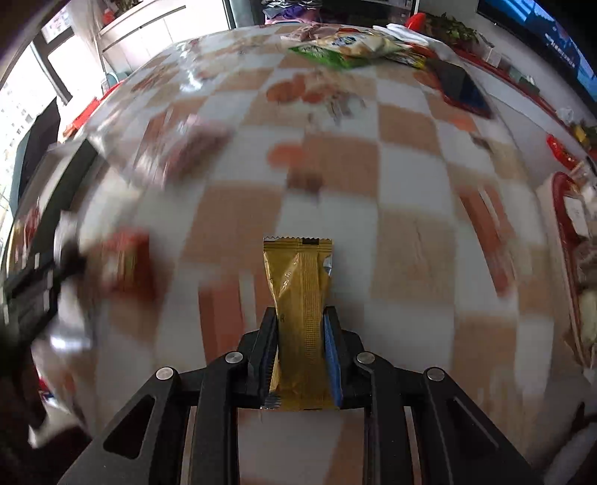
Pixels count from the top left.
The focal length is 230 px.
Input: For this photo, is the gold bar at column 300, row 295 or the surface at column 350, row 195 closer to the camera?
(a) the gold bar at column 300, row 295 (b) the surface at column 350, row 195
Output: (a) the gold bar at column 300, row 295
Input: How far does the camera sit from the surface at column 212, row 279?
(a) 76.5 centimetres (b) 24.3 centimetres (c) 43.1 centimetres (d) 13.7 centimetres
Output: (d) 13.7 centimetres
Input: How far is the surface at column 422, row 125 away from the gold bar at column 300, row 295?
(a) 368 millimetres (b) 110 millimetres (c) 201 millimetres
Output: (c) 201 millimetres
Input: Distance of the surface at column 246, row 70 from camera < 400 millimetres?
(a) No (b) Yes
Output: (b) Yes
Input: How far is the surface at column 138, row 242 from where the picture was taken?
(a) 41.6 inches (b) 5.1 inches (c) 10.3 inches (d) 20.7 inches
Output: (b) 5.1 inches
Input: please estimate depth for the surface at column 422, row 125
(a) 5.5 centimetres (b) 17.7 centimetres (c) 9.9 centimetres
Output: (b) 17.7 centimetres
